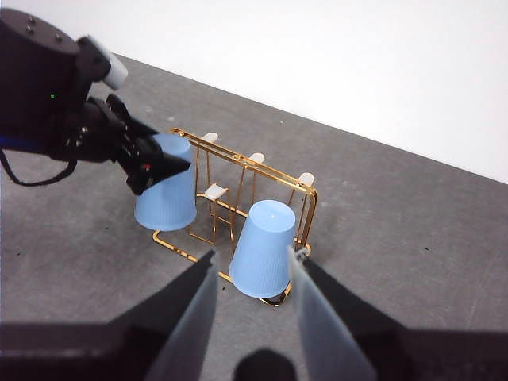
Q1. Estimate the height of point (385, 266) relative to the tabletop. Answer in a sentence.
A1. Point (385, 266) is 0.0 centimetres above the tabletop.

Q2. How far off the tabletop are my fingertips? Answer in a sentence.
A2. The fingertips are 33.4 centimetres off the tabletop.

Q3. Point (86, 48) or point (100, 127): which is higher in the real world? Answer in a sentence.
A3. The one that's higher is point (86, 48).

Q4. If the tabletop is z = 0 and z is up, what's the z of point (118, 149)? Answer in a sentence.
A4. Measured up from the tabletop, point (118, 149) is at 21.0 centimetres.

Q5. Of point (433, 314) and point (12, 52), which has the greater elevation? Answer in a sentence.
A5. Of point (433, 314) and point (12, 52), point (12, 52) is higher.

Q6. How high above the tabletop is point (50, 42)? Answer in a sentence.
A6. Point (50, 42) is 32.3 centimetres above the tabletop.

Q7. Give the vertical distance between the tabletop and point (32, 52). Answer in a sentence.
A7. Relative to the tabletop, the height of point (32, 52) is 32.0 centimetres.

